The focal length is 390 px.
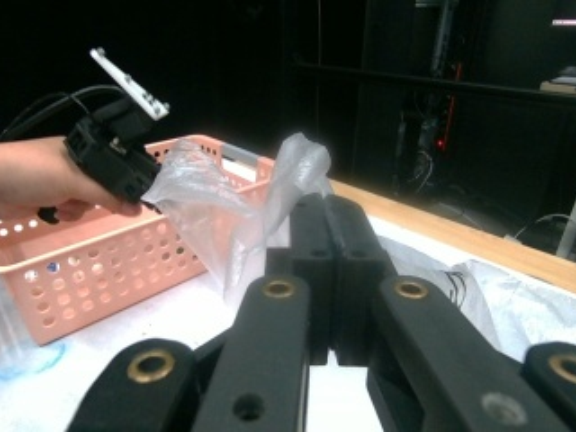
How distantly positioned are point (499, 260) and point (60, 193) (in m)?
0.460

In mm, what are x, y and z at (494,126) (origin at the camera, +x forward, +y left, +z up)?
(1795, -954, 413)

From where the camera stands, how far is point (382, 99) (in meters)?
1.627

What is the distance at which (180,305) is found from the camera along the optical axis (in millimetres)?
362

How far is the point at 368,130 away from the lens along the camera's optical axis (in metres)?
1.698

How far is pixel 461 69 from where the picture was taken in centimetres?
195.2

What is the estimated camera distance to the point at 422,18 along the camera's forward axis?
1.898 meters

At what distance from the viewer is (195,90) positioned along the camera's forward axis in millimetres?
1360

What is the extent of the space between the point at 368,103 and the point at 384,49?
217mm

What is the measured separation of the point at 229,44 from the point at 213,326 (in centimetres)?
129.8

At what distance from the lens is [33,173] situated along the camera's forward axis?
13.16 inches

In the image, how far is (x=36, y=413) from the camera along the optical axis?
0.265 metres

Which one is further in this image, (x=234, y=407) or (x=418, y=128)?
(x=418, y=128)

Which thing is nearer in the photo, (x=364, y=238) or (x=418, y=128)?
(x=364, y=238)

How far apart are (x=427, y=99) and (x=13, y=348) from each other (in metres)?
1.970

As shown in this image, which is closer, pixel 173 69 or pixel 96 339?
pixel 96 339

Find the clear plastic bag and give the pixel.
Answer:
(225,204)

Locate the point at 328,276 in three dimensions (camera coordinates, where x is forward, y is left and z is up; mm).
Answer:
(81, -8, -13)
